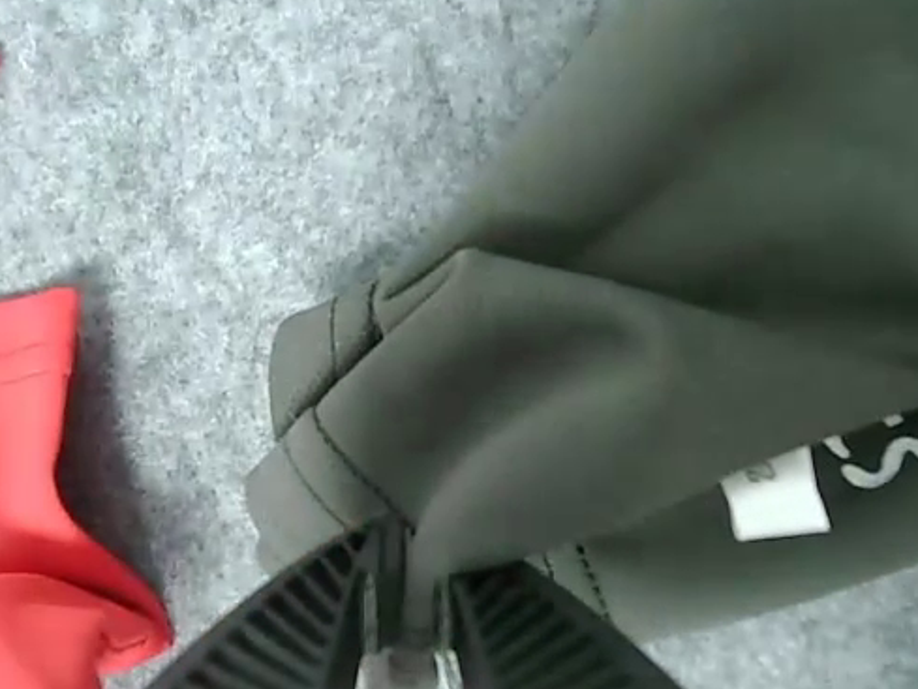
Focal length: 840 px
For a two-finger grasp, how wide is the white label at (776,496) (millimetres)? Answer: 14 millimetres.
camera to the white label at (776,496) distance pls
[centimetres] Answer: 13.6 centimetres.
